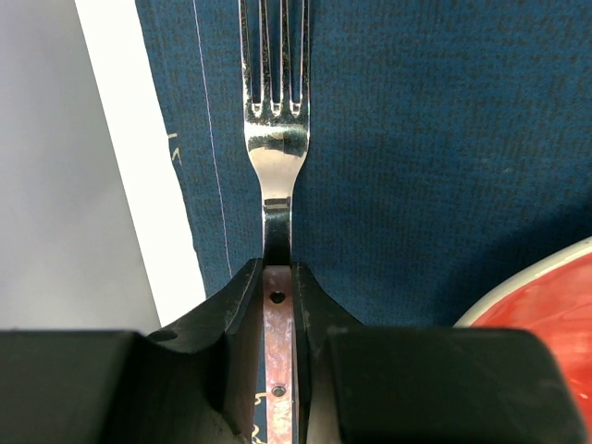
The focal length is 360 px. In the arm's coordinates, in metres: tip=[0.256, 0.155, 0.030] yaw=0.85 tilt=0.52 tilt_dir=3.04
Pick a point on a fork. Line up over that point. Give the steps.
Fork: at (276, 125)
Spot straight below the gripper: (278, 269)
Error right in the image ~ -0.003 m
Error up in the image ~ 0.055 m
Image right, in the arm's axes = (cos(yaw), sin(yaw)) = (cos(0.85), sin(0.85)) = (0.660, 0.751)
Image up, in the arm's axes = (-sin(yaw), cos(yaw)) = (-0.751, 0.660)
Move = error right * image right + error up * image up = -0.003 * (0.660, 0.751) + 0.055 * (-0.751, 0.660) = (-0.043, 0.034) m
Target = tip + move = (0.256, 0.155) + (-0.043, 0.034) = (0.213, 0.189) m
Length of the move = sqrt((-0.043)**2 + 0.034**2) = 0.055 m
Lined up to begin with (within 0.02 m)? 0.055 >= 0.02, so no
